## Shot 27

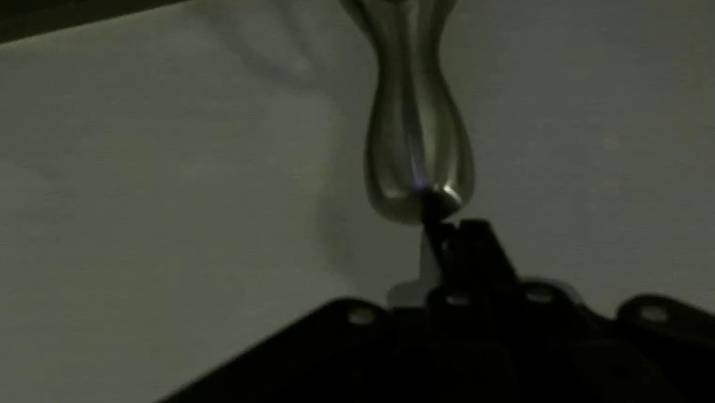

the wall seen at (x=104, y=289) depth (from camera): 33.4cm
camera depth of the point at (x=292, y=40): 33.4cm
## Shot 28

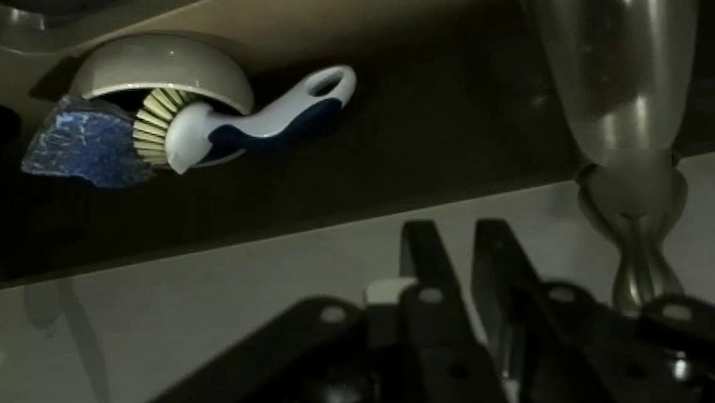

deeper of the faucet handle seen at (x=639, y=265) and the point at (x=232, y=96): the point at (x=232, y=96)
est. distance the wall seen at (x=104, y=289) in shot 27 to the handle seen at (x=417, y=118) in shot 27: 22.1cm
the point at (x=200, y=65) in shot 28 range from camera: 45.3cm
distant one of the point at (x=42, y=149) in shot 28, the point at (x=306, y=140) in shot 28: the point at (x=306, y=140) in shot 28
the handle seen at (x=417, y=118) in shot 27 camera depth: 17.4cm
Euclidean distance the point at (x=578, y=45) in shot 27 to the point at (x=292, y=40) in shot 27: 13.2cm
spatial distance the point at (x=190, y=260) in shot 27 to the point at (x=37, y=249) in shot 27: 8.2cm
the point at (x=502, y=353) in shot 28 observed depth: 14.4cm
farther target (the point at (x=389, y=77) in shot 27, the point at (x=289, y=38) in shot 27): the point at (x=289, y=38) in shot 27
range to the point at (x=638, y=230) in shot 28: 32.1cm
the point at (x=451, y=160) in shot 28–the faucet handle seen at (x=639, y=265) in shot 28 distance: 19.3cm
